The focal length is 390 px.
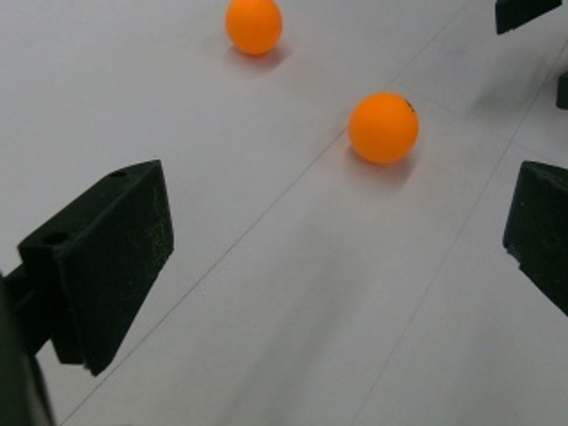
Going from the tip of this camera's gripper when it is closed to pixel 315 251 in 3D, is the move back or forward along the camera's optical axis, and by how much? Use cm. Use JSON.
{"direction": "forward", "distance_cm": 9.2}

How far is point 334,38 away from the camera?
0.303 m

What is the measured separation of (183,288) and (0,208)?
0.348 ft

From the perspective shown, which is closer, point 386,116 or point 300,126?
point 386,116

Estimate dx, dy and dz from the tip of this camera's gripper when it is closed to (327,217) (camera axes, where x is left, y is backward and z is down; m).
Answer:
(-0.011, -0.103, 0.007)

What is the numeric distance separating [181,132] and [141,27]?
0.381 feet

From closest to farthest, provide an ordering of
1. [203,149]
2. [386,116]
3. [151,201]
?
[151,201]
[386,116]
[203,149]

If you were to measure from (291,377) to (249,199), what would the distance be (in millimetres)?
95

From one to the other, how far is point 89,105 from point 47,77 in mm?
41

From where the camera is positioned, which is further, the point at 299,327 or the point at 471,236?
the point at 471,236

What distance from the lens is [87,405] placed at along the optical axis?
0.158 meters

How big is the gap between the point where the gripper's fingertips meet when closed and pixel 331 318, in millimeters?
91

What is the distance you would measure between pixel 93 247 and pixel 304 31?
28.5 cm

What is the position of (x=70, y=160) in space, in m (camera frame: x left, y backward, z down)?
(0.120, -0.225, -0.029)

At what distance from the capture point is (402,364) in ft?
0.552

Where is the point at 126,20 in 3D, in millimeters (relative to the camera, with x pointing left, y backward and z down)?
(119, -303, -147)

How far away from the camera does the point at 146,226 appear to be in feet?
0.290

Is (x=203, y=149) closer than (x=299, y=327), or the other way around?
(x=299, y=327)

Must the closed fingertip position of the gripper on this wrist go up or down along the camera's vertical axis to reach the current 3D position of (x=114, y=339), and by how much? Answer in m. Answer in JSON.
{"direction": "down", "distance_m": 0.029}

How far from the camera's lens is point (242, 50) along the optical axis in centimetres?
27.4

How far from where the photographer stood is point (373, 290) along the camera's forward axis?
188 mm

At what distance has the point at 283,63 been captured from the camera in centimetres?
28.2

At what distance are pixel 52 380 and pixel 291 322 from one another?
10.0 cm

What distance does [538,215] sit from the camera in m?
0.080

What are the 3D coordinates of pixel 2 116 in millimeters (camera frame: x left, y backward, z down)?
(167, -242, -58)

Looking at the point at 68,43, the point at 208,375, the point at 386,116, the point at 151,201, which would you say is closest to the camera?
the point at 151,201

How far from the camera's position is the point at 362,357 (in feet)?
0.556
